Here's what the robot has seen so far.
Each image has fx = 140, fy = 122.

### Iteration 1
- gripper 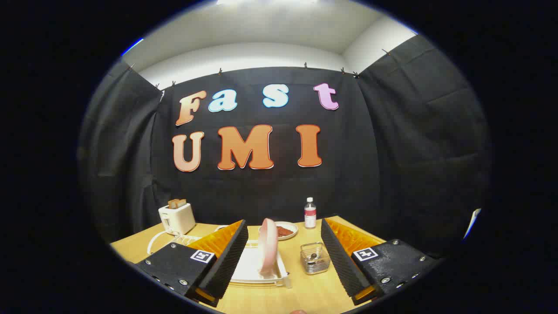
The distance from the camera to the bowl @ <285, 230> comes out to 0.65 metres.

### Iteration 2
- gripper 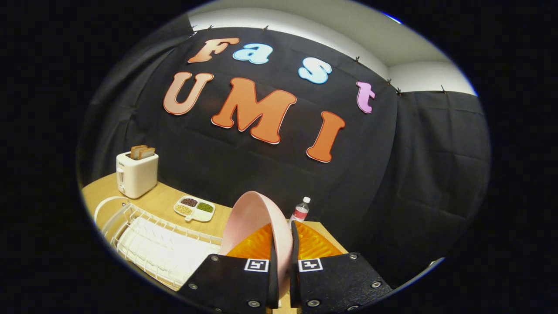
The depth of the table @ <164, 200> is 0.41 metres.
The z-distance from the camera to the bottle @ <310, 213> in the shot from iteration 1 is 0.64 metres.
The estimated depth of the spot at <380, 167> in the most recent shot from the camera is 0.78 metres.
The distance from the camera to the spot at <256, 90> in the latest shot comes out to 0.61 metres.
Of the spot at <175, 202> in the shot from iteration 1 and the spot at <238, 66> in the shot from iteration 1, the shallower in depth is the spot at <175, 202> in the shot from iteration 1.
